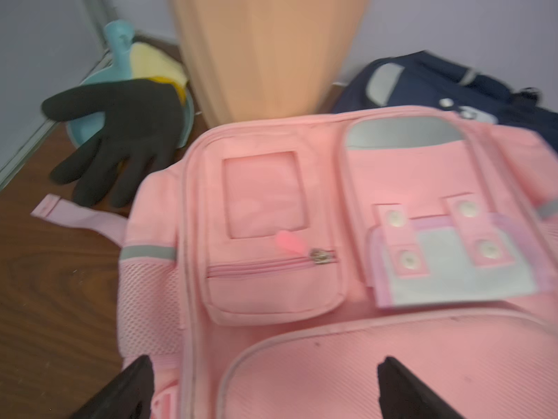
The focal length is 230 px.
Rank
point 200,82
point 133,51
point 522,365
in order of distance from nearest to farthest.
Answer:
point 522,365 → point 200,82 → point 133,51

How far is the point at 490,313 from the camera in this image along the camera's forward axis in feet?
0.575

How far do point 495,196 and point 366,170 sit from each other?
10.9cm

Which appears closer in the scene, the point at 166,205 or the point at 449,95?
the point at 166,205

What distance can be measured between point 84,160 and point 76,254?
10.4 cm

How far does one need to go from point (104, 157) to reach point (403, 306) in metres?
0.332

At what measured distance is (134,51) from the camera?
0.319 meters

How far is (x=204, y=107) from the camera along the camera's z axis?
0.870 ft

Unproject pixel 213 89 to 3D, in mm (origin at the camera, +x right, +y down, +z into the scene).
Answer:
(-65, -110, 228)

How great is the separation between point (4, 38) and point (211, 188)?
0.368 metres

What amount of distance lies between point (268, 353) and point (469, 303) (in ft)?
0.490

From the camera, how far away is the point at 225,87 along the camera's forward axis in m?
0.223

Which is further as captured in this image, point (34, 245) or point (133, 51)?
point (133, 51)

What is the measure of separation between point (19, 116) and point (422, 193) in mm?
529

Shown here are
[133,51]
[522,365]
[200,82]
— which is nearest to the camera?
[522,365]

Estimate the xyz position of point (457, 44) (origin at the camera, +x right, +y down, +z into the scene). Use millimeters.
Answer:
(256, -224, 361)

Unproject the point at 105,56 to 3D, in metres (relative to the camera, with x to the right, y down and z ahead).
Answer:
(-0.336, -0.276, 0.430)

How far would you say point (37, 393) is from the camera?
18.9 centimetres

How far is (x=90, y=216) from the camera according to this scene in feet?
0.833

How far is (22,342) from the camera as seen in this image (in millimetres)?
202

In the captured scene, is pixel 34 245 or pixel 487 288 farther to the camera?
pixel 34 245

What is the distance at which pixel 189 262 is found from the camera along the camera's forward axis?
0.617 feet

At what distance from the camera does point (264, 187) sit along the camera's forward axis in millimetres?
224
